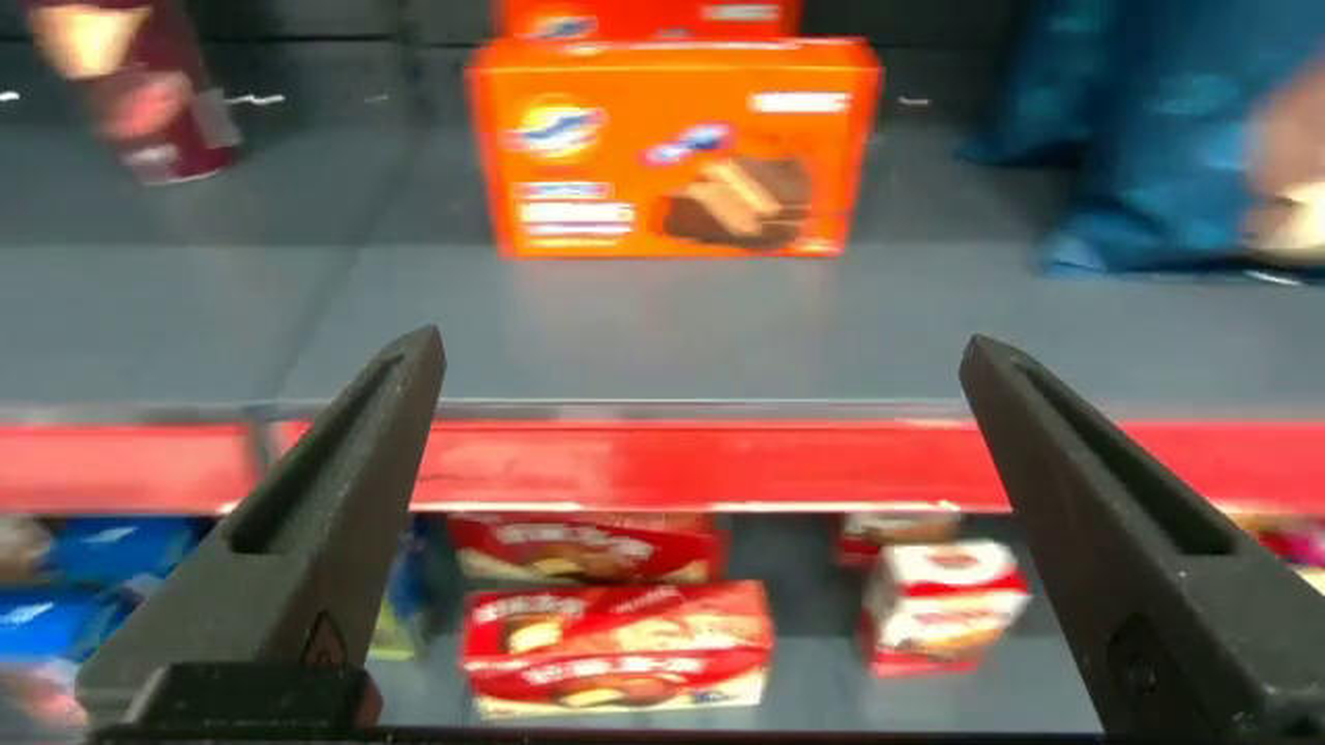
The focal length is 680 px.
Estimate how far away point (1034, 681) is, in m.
0.58
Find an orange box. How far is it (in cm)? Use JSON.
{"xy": [667, 145], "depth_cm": 32.1}
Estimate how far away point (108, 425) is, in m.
0.28
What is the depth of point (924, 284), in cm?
34.9
